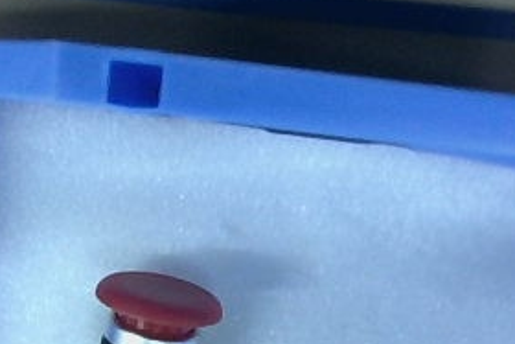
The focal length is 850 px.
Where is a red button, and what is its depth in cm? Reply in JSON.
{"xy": [157, 306], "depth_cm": 24.6}
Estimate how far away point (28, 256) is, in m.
0.276
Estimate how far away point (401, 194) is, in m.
0.273
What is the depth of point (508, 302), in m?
0.274
